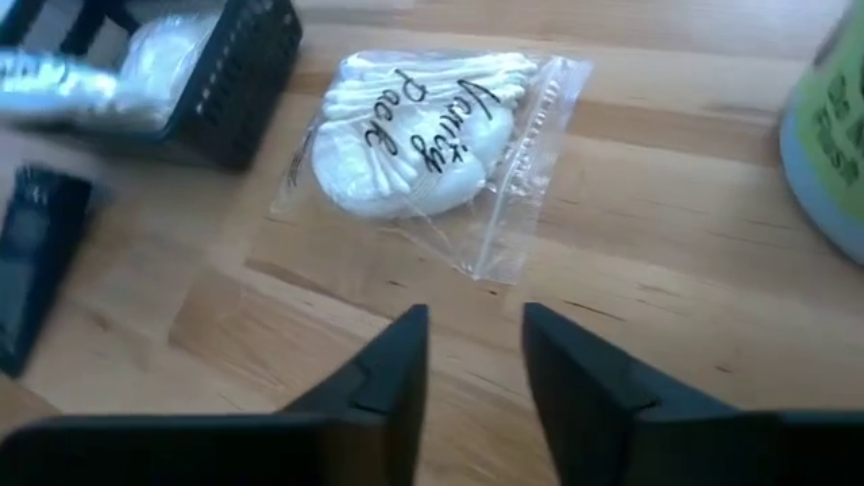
From the wrist camera view, how far is the black basket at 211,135 from the fingertips? Use cm. Just the number.

14.1

From the wrist camera view, how far is the white packet at 427,155 from the fingertips? Use cm. Just the number.

6.7

